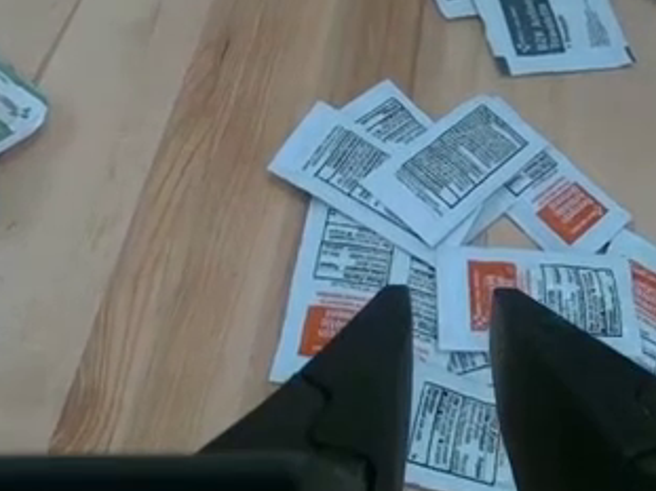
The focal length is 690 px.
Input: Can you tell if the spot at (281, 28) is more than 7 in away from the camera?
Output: yes
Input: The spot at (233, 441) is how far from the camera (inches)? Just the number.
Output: 2.5
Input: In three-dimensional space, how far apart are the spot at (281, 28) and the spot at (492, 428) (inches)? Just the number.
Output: 6.1
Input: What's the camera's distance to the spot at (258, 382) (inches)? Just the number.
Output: 7.5
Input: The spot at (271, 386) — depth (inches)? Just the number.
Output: 7.5
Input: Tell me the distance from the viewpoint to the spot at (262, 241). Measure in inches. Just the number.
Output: 8.2
